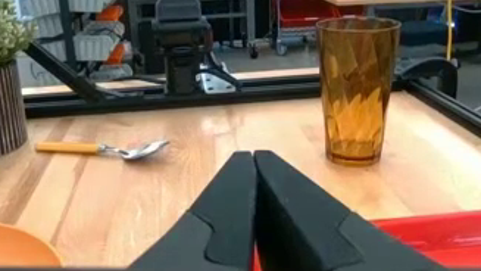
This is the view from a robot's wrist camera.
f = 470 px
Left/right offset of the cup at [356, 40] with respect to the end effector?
14.9cm right
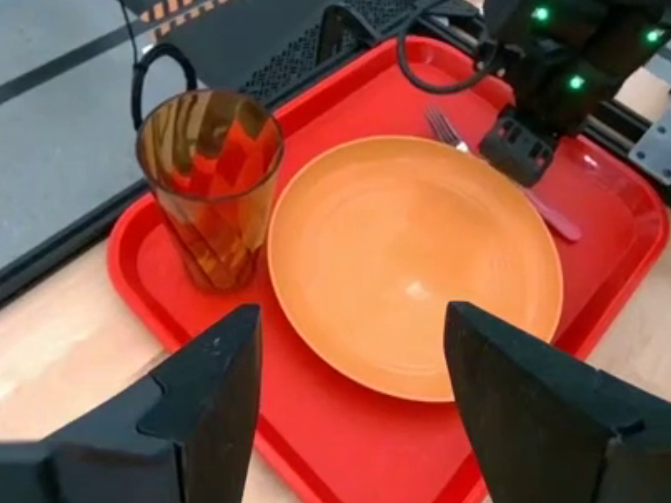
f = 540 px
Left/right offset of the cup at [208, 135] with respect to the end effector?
7.9cm left
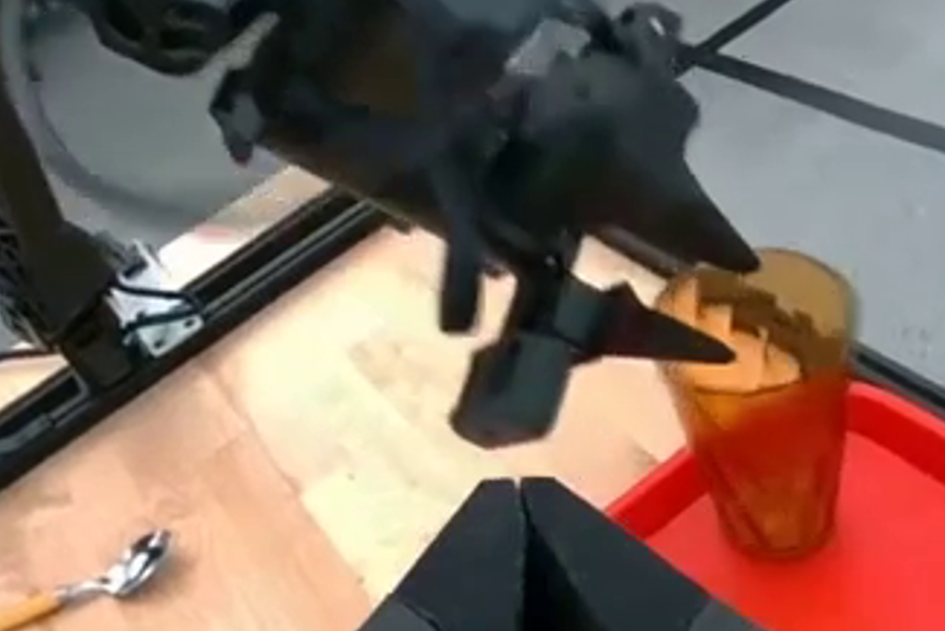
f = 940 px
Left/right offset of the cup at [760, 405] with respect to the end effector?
14.1cm right
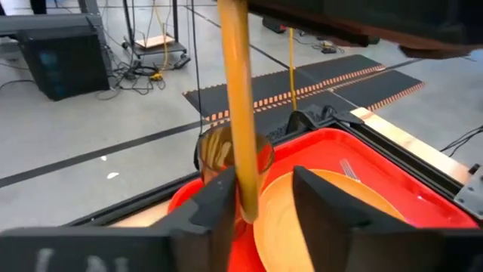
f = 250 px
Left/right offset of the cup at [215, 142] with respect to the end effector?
4.7cm left
